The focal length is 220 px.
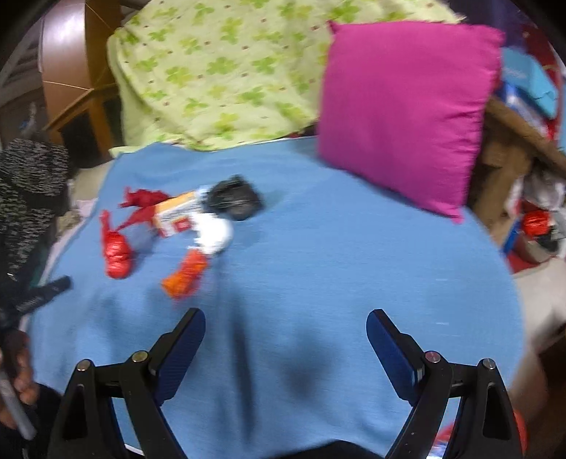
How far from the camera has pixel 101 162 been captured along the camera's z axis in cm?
78.3

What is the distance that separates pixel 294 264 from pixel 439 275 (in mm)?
199

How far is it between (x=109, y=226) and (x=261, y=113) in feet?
2.308

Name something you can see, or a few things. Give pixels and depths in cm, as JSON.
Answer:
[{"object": "cushion", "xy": [404, 108], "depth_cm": 26.6}]

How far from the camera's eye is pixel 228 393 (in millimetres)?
159

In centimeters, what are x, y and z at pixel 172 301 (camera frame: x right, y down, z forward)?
(-14.0, 8.9, 24.7)

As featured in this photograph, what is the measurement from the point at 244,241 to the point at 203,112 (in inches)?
28.34

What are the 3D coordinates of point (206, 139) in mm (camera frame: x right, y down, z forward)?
(-296, -354, 787)

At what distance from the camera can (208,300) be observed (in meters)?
0.241

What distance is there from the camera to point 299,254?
287 millimetres

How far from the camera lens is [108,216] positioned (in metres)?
0.296

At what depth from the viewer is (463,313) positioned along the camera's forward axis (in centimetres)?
19.5

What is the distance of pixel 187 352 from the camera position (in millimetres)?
82

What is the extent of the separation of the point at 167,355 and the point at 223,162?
1.853 feet

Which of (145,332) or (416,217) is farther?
(416,217)

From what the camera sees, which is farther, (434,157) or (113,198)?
(113,198)

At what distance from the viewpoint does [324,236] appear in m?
0.312

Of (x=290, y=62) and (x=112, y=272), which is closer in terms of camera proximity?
(x=112, y=272)
